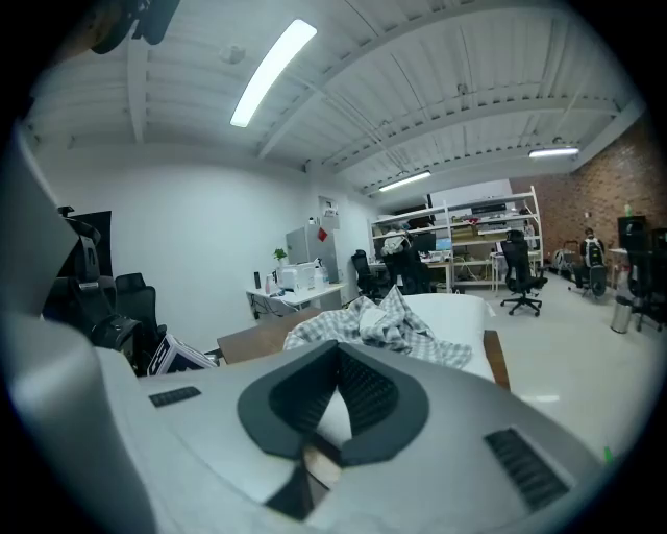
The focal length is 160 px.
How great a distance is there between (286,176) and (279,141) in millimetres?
560

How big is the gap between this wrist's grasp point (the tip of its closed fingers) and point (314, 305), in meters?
1.273

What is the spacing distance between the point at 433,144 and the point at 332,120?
1831 mm

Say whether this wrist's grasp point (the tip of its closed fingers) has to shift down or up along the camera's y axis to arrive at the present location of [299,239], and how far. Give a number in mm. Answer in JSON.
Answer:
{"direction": "up", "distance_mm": 403}

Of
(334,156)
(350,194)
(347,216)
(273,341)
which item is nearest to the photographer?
(273,341)

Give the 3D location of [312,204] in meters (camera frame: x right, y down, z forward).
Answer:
(-0.398, -1.035, 2.533)

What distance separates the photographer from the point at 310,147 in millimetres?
2150

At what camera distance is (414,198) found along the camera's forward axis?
151.53 inches

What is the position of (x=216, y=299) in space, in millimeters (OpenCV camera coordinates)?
(-1378, 392, 1529)

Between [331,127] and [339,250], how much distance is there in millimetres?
1962

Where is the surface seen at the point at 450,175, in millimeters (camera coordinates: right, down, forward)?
(2680, -2103, 2856)

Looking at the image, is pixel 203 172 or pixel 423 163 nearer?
pixel 203 172

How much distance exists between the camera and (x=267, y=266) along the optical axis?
202.5cm

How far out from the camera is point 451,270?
8.899ft

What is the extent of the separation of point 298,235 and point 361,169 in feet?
7.162

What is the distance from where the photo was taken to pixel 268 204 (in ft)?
6.751

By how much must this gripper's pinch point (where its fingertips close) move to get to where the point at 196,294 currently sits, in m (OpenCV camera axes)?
(-1.526, 0.263, 1.267)

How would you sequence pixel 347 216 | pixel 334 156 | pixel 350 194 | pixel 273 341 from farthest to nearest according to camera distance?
1. pixel 350 194
2. pixel 347 216
3. pixel 334 156
4. pixel 273 341

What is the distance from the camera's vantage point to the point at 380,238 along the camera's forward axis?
13.020 feet

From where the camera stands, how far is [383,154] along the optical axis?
2.489 m

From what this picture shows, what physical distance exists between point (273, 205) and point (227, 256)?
971 mm

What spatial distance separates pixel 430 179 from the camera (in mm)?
3178

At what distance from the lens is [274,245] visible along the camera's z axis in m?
2.118

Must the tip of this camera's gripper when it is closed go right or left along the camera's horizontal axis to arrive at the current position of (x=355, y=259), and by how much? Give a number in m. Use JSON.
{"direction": "right", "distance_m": 0.401}

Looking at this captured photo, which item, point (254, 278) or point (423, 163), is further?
point (423, 163)

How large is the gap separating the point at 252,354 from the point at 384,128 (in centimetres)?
285.9

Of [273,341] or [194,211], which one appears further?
[194,211]
